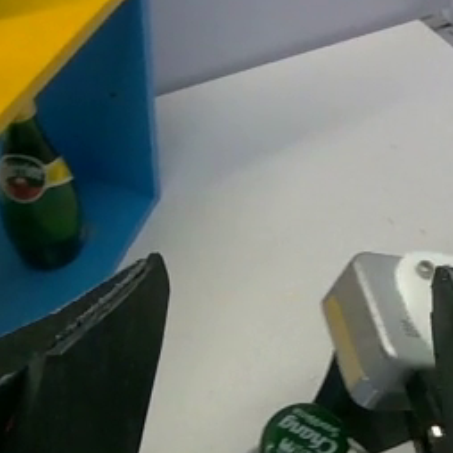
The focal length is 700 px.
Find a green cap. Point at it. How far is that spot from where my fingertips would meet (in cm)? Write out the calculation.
Where the fingertips would meet: at (297, 278), depth ~ 14.9 cm
Green cap: at (302, 439), depth ~ 25.1 cm
Forward = object depth - fingertip depth = 25.1 - 14.9 = 10.2 cm
Right of the fingertips ~ -0.2 cm
Down from the fingertips ~ 7.0 cm
Straight-line distance = sqrt(forward**2 + right**2 + down**2) = sqrt(10.2**2 + (-0.2)**2 + 7.0**2) = 12.4 cm
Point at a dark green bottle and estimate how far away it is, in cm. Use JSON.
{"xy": [40, 207], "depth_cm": 59.3}
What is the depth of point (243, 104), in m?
0.864
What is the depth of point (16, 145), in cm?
55.7
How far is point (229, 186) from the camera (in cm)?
77.0
